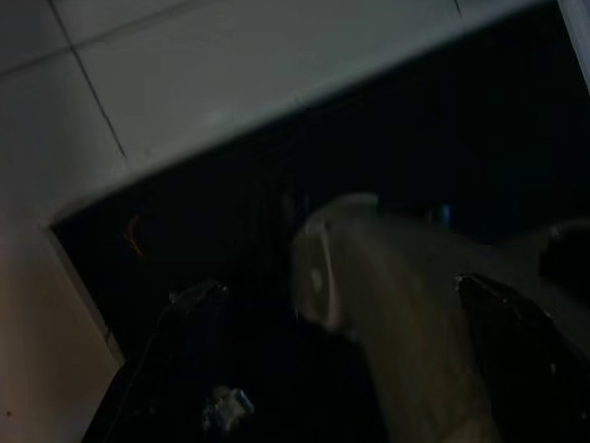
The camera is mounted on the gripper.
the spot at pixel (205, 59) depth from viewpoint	23.5 inches
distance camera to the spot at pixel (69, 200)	23.4 inches
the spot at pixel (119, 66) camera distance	22.9 inches
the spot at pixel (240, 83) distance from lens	23.7 inches
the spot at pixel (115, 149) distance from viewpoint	23.4 inches
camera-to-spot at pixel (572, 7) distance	24.0 inches
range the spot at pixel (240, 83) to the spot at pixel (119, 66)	6.7 inches
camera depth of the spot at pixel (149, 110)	23.3 inches
